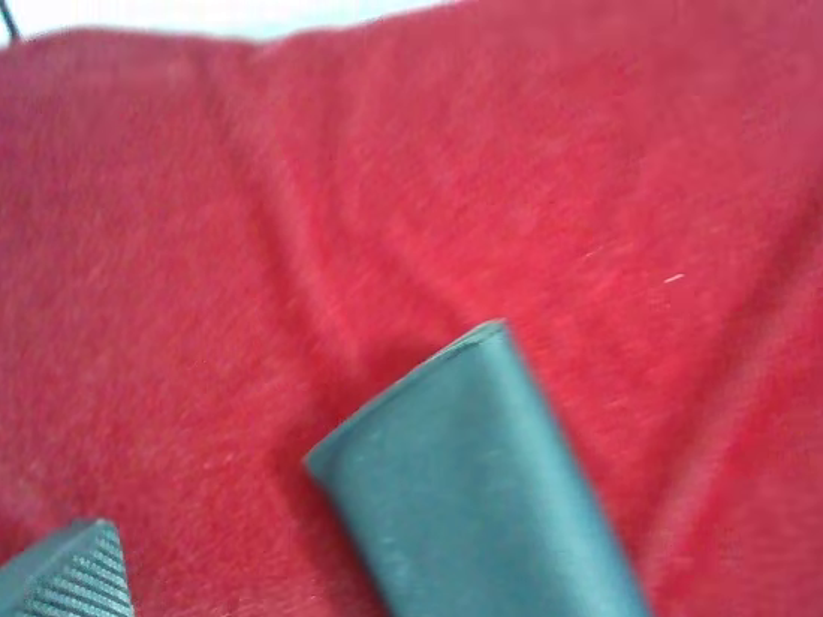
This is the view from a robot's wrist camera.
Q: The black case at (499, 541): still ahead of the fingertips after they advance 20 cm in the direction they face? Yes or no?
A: No
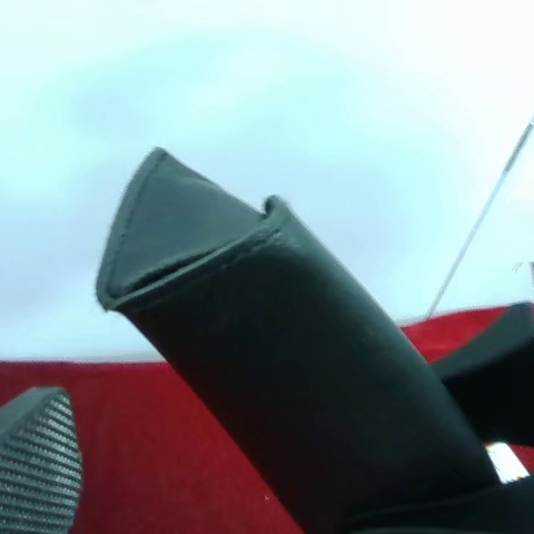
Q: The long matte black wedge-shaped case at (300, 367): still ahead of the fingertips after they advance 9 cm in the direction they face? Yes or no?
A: No
